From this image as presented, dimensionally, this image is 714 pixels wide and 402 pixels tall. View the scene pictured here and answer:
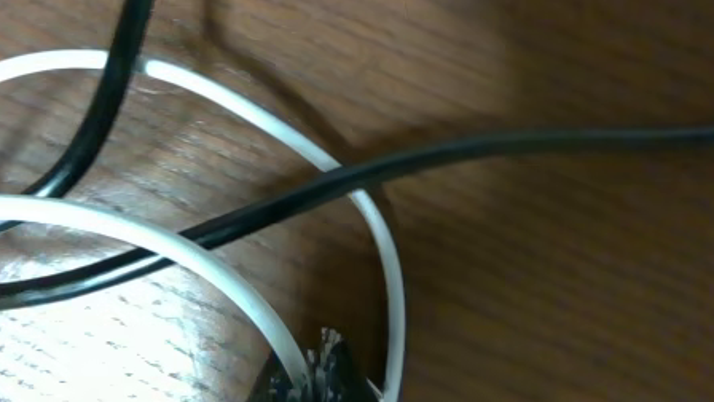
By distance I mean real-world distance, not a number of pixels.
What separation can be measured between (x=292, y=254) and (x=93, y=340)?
0.145ft

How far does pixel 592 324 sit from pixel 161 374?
8.8 cm

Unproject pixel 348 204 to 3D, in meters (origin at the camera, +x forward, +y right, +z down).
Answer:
(0.103, -0.002, 0.001)

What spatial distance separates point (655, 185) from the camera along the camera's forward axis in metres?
0.11

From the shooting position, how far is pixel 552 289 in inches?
4.27

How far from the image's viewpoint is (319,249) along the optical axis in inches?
4.05

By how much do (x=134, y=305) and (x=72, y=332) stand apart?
0.01m

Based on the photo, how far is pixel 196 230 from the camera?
3.74 inches

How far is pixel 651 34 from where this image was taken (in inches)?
4.22

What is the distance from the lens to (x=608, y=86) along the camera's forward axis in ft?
0.35

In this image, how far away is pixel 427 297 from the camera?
0.347ft

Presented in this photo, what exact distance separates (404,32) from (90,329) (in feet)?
0.28

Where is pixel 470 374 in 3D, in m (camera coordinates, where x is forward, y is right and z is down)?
(0.108, 0.023, 0.035)

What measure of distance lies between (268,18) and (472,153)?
0.05m

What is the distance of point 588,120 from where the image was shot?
10.7cm

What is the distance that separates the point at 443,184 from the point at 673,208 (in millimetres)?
46

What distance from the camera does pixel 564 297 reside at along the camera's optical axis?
10.9 centimetres

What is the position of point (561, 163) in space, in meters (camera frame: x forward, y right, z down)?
(0.107, 0.040, -0.007)
